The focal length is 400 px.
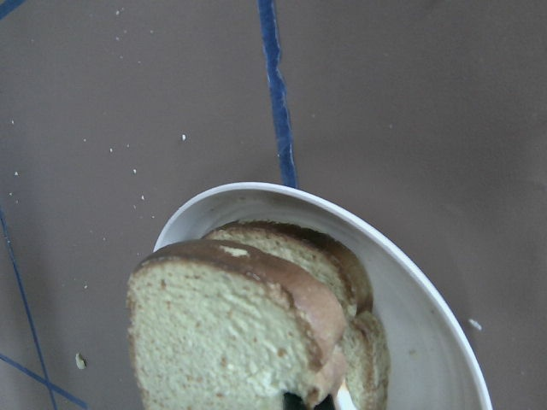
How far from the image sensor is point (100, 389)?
40.3 centimetres

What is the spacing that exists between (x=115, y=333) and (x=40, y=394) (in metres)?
0.267

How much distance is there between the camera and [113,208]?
0.309 metres

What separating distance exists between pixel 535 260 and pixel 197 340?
12.9 centimetres

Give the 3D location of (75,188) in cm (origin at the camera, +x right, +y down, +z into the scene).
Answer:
(-16.9, -1.3, 33.5)

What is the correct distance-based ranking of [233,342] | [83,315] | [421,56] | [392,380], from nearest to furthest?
[233,342]
[421,56]
[392,380]
[83,315]

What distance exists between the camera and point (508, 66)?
0.139 metres

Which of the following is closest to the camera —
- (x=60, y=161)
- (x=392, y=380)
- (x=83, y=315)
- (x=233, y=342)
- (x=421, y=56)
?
(x=233, y=342)

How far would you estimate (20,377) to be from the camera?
0.547 meters

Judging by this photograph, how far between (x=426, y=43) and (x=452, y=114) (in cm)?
2.9

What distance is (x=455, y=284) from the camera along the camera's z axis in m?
0.168

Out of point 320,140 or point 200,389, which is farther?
point 320,140

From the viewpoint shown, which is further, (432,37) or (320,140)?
(320,140)

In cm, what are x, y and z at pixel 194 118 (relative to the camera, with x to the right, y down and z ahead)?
(-4.8, -5.1, 23.4)

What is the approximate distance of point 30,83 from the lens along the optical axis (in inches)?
13.30

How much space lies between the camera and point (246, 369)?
131 mm

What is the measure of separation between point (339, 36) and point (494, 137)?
0.250 ft

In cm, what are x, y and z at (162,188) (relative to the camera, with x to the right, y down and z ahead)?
(-7.6, -1.0, 26.7)

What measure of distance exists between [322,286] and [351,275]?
0.135 feet

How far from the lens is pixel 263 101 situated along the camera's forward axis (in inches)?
7.99

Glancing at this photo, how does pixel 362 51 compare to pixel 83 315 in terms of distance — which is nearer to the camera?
pixel 362 51

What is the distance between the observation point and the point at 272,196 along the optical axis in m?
0.184

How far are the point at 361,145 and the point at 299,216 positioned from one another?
1.71 inches
